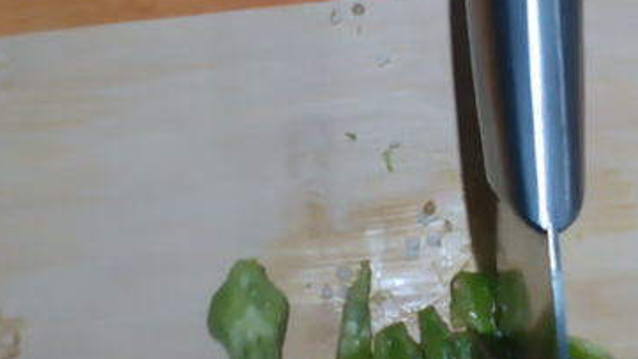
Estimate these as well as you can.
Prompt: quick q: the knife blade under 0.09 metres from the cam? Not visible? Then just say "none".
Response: nope

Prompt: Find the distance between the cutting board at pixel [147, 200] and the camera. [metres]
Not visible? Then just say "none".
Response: 0.244 metres

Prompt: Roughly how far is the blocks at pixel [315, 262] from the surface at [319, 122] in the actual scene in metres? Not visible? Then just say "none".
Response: none

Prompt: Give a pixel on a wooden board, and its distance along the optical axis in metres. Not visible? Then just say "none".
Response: [112, 200], 0.246 metres

